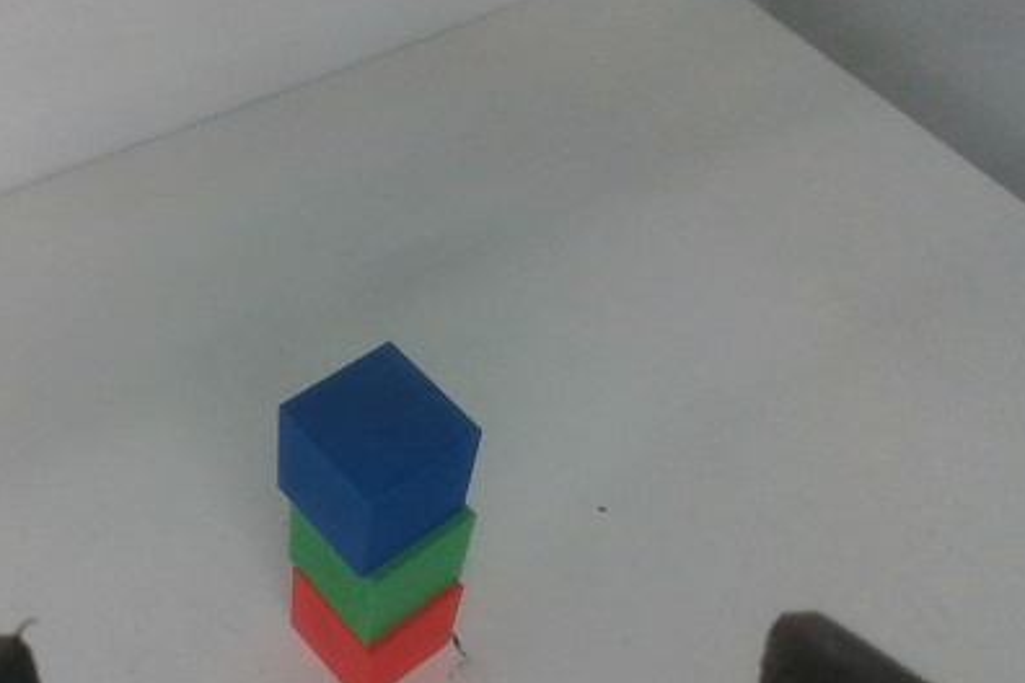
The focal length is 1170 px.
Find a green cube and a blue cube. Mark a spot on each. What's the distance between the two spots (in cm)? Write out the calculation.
Green cube: at (381, 596), depth ≈ 42.6 cm
Blue cube: at (376, 441), depth ≈ 39.0 cm
Gap across the image ≈ 5.7 cm
Depth gap = 42.6 − 39.0 = 3.6 cm
Total distance = √(gap across the image² + depth gap²) = √(5.7² + 3.6²) = 6.7 cm
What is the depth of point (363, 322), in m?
0.62
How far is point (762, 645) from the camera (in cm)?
51.6
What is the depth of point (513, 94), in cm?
73.4
